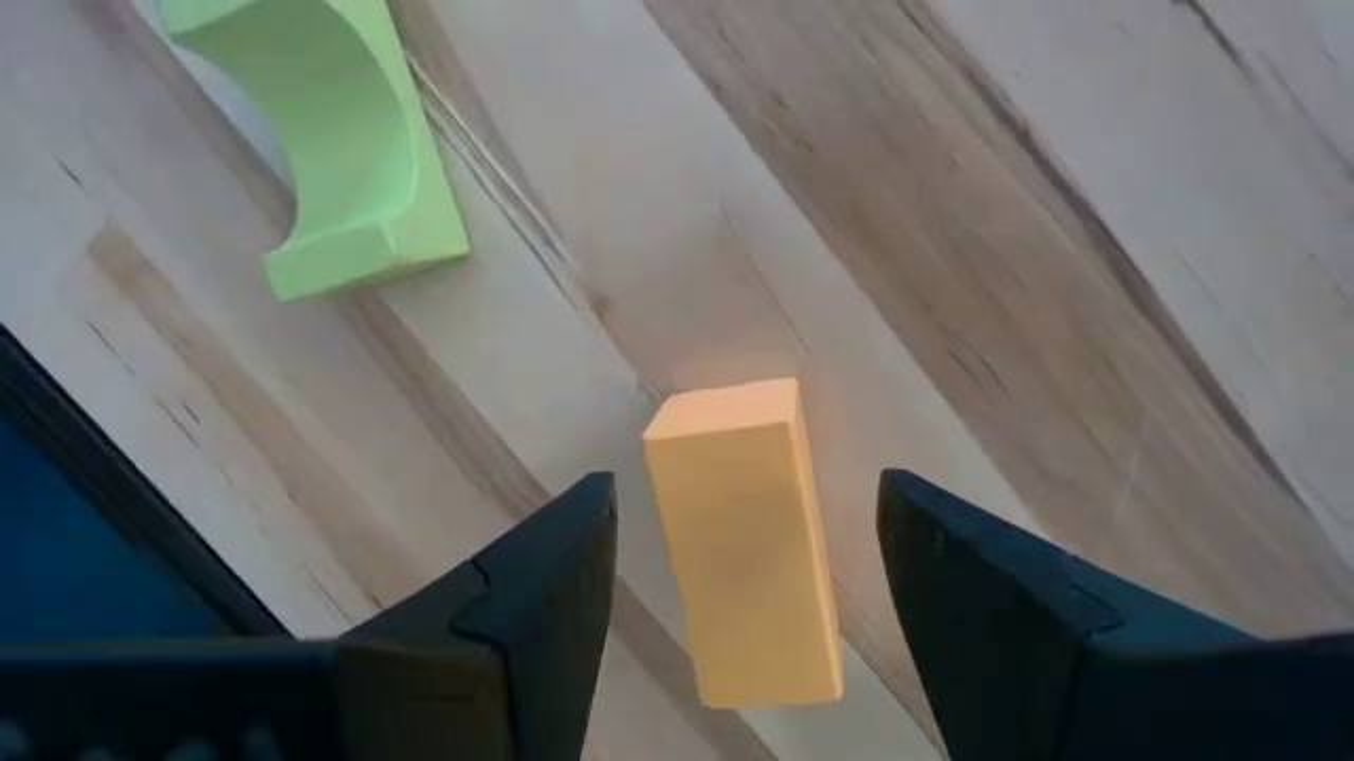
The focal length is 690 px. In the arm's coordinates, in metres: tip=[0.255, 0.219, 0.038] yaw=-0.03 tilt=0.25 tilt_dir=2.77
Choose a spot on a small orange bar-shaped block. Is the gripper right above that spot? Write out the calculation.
Small orange bar-shaped block: pixel (739, 540)
Spot straight below the gripper: (771, 461)
Gap right in the image ≈ -0.006 m
Gap up in the image ≈ -0.016 m
Image right, in the arm's axes = (cos(yaw), sin(yaw)) = (cos(-0.03), sin(-0.03)) = (1.000, -0.030)
Image up, in the arm's axes = (-sin(yaw), cos(yaw)) = (0.030, 1.000)
Move = gap right × image right + gap up × image up = -0.006 × (1.000, -0.030) + (-0.016) × (0.030, 1.000) = (-0.006, -0.016) m
Goal = tip + move = (0.255, 0.219) + (-0.006, -0.016) = (0.249, 0.203) m
Length of the move = √((-0.006)² + (-0.016)²) = 0.017 m
Lined up (within 0.02 m)? 0.017 < 0.02, so yes
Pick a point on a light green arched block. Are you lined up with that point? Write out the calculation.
Light green arched block: pixel (335, 132)
Spot straight below the gripper: (771, 461)
Gap right in the image ≈ -0.088 m
Gap up in the image ≈ 0.057 m
Image right, in the arm's axes = (cos(yaw), sin(yaw)) = (cos(-0.03), sin(-0.03)) = (1.000, -0.030)
Image up, in the arm's axes = (-sin(yaw), cos(yaw)) = (0.030, 1.000)
Move = gap right × image right + gap up × image up = -0.088 × (1.000, -0.030) + 0.057 × (0.030, 1.000) = (-0.086, 0.060) m
Goal = tip + move = (0.255, 0.219) + (-0.086, 0.060) = (0.169, 0.279) m
Length of the move = √((-0.086)² + 0.060²) = 0.105 m
Lined up (within 0.02 m)? 0.105 ≥ 0.02, so no
